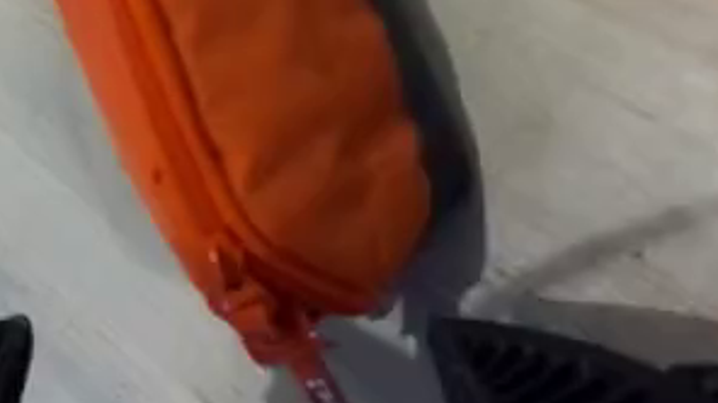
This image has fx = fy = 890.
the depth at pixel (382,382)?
approximately 10.6 inches

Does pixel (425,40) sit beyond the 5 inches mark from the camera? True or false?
true

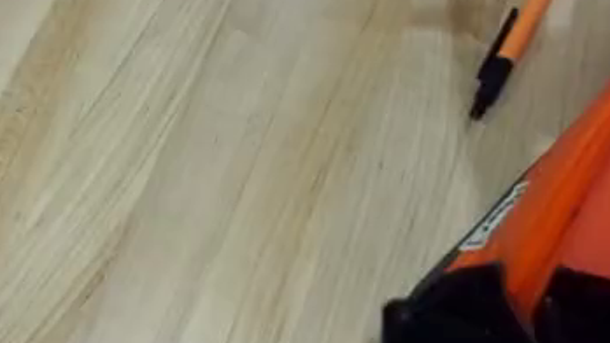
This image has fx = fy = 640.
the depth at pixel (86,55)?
approximately 13.6 inches

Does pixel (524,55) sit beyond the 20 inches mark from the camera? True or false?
false

